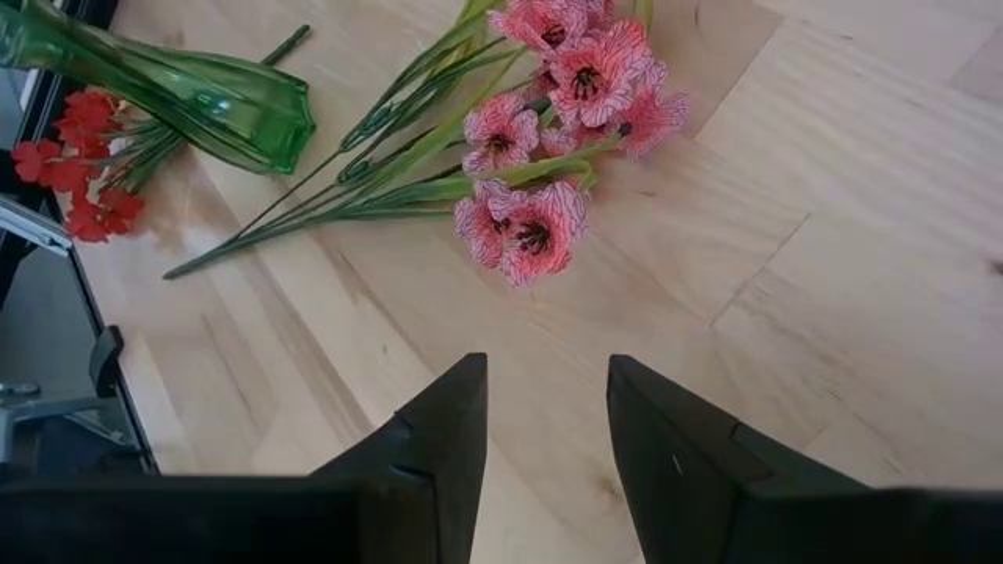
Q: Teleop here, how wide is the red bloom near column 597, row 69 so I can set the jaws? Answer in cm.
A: 3.2 centimeters
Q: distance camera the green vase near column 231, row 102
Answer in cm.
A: 26.8 centimeters
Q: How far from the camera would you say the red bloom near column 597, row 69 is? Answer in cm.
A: 14.7 centimeters
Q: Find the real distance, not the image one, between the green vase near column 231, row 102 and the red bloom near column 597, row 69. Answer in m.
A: 0.215 meters
